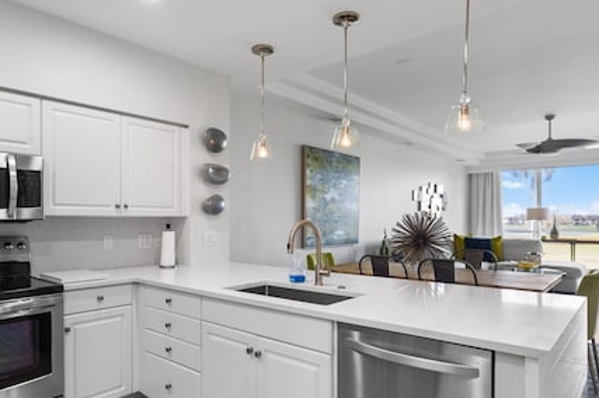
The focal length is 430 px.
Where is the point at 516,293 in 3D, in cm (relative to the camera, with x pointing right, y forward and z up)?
(112, 224, -49)

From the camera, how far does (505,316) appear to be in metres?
1.73

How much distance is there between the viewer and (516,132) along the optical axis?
7344 millimetres

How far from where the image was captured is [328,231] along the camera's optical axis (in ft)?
18.5

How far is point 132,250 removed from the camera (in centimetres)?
331

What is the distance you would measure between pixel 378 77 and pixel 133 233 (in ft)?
9.42

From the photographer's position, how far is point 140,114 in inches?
124

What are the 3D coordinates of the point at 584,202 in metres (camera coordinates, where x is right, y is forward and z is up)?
(5.65, 8.78, -0.08)

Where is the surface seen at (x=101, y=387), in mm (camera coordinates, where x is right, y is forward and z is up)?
(-1215, 2549, -1159)

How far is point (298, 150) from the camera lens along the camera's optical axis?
5261 mm

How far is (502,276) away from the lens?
4.01 metres

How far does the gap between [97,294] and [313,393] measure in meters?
1.51

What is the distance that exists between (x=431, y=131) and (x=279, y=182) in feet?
10.9

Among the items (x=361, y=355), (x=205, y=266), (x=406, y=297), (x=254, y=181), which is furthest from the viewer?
(x=254, y=181)

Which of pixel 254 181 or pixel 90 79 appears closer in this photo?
pixel 90 79

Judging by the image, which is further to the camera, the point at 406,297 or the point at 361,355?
the point at 406,297

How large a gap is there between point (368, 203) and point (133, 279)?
4425 mm

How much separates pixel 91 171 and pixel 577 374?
290 centimetres

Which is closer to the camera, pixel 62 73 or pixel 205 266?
pixel 62 73

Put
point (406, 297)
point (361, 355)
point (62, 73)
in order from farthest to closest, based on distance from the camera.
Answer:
point (62, 73)
point (406, 297)
point (361, 355)

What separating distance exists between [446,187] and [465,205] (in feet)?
4.28

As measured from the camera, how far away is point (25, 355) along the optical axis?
2214 millimetres

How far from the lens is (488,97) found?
5.30 meters
